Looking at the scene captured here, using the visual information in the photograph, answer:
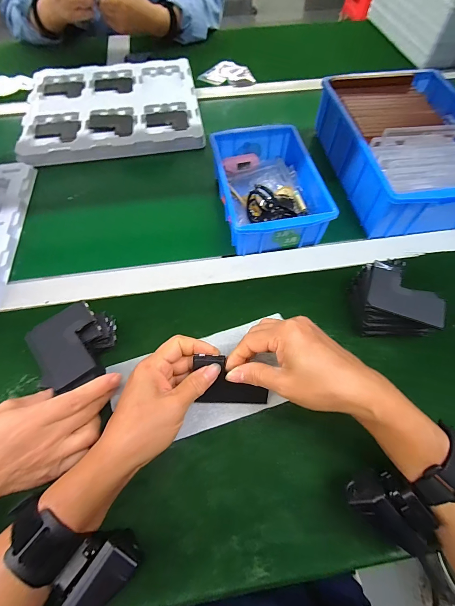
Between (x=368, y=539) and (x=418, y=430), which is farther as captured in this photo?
(x=368, y=539)

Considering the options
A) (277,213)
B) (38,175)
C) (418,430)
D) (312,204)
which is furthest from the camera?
(38,175)

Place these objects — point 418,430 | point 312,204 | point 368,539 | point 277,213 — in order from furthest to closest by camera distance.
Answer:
point 312,204, point 277,213, point 368,539, point 418,430

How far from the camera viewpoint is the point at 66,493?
0.222m

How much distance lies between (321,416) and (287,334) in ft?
0.375

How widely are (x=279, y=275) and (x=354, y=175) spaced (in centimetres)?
19.8

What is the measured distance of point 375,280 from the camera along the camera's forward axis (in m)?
0.328

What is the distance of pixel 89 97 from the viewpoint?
1.896 feet

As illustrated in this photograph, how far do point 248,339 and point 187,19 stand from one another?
2.651ft

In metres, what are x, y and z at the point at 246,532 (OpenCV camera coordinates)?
(0.017, 0.201, 0.259)

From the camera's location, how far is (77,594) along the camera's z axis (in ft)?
0.697

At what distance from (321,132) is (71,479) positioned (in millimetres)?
598

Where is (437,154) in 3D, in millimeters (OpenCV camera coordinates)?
(284, -201, 395)

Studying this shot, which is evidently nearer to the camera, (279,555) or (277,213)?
(279,555)

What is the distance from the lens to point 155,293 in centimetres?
38.2

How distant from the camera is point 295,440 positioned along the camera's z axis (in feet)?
0.963

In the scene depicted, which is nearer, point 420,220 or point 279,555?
point 279,555

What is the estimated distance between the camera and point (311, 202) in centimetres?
43.0

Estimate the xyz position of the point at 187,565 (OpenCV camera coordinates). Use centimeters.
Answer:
(-3.3, 21.9, 24.8)

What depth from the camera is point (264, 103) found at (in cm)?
59.0

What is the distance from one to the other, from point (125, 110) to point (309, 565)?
0.709 m

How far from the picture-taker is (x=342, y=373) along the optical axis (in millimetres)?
225

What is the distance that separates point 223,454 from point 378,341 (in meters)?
0.211
